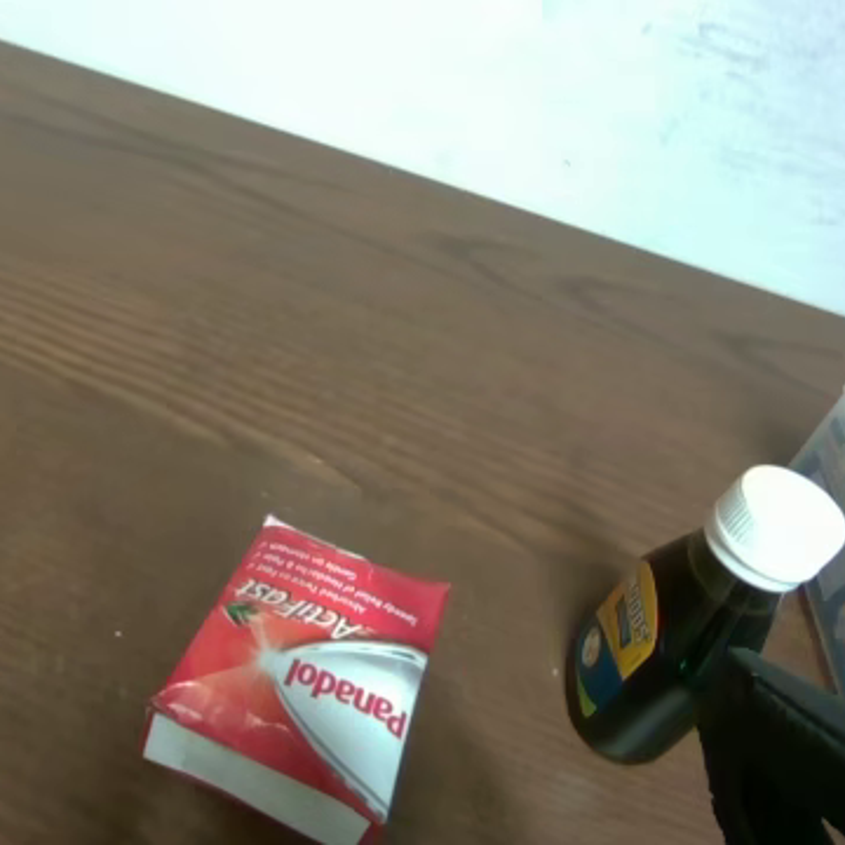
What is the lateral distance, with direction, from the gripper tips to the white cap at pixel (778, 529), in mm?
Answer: right 122
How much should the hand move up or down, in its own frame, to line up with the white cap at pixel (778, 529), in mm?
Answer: down 42
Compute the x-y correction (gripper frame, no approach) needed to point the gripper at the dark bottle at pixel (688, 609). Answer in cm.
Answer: right 10.8, down 7.5
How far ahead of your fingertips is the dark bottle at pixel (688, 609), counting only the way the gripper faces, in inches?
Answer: 4.2
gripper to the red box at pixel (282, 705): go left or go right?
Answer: left
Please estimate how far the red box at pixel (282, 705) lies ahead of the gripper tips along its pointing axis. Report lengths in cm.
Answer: 8.9
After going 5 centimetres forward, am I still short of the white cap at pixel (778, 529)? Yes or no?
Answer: Yes.
